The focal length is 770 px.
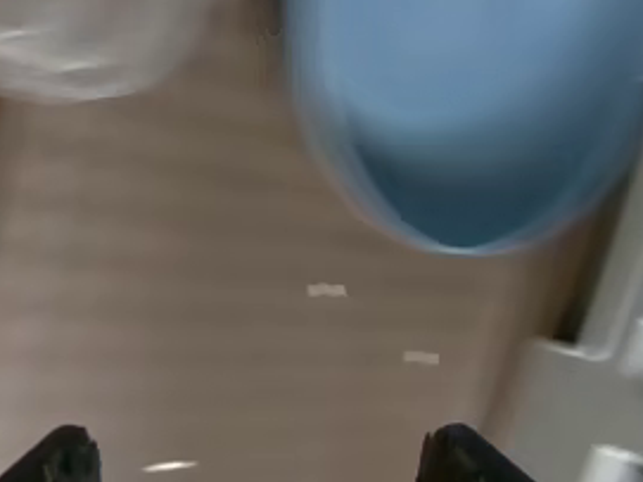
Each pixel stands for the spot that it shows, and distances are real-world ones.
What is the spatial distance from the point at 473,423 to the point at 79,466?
0.360 m

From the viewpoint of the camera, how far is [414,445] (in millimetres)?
397

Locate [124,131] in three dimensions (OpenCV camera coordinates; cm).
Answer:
(-6.4, -3.5, 24.5)

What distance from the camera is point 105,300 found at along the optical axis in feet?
0.852

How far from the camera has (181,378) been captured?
0.957ft

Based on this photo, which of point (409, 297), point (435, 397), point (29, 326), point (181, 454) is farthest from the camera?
point (435, 397)

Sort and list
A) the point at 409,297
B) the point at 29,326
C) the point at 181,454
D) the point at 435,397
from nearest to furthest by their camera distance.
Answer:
the point at 29,326 < the point at 181,454 < the point at 409,297 < the point at 435,397

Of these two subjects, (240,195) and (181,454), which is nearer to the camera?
(240,195)

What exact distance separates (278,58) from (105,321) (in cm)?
11.1

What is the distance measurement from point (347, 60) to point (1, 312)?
6.07 inches

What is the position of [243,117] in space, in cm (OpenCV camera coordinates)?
(-2.8, -4.4, 27.2)

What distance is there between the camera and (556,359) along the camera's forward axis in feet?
1.428

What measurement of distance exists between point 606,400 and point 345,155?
0.212 m

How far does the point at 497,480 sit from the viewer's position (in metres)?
0.079

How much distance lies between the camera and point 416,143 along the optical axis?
1.064 ft

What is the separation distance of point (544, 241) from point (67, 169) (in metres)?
0.262

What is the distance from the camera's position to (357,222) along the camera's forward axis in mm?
324

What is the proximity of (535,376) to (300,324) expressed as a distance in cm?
17.9

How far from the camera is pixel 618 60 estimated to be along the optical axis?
34.4cm

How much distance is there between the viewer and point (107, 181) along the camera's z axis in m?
0.246

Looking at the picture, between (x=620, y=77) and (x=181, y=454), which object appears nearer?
(x=181, y=454)

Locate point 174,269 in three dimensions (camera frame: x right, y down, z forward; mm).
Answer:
(-53, 10, 274)

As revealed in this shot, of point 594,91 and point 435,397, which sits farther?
point 435,397
